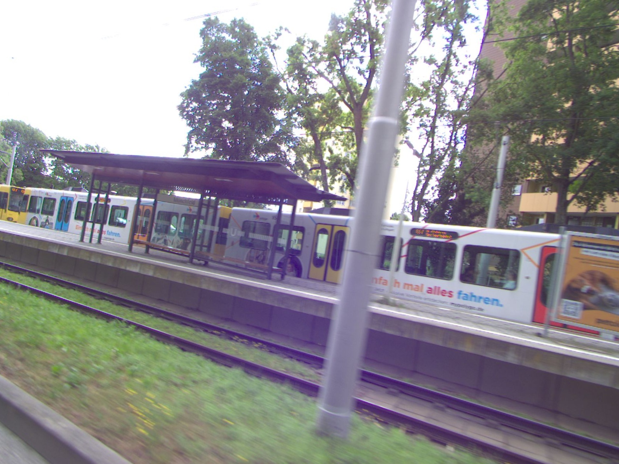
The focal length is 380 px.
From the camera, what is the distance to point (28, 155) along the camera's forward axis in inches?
3009

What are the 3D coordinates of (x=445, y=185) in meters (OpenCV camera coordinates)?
(9.16, -3.00, 26.41)

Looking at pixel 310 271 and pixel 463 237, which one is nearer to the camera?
pixel 463 237

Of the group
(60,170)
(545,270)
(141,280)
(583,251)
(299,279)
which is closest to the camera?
(583,251)

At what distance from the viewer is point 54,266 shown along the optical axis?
45.4ft

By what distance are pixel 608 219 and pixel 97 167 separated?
35.1 metres

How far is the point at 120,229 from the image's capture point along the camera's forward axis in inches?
800

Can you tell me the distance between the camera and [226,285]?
370 inches

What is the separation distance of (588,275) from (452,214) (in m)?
18.6

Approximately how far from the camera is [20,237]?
13.8 meters

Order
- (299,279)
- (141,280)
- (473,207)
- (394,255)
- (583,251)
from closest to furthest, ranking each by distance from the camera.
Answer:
(583,251) < (394,255) < (141,280) < (299,279) < (473,207)

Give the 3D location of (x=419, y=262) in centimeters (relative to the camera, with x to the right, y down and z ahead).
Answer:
(395, 108, 1398)

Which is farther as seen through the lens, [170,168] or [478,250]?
[478,250]

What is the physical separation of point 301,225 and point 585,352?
9813 millimetres

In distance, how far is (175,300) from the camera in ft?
36.1

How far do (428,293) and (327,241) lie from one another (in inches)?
156

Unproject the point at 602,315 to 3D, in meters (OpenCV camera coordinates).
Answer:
(5.85, 1.62, 7.89)

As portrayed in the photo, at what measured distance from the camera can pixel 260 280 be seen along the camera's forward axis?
1129 centimetres

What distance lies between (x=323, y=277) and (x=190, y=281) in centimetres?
555

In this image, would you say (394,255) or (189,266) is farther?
(189,266)

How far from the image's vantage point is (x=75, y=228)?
72.9 feet

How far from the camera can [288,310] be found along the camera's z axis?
9.30 meters

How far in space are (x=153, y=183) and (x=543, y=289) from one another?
44.0ft
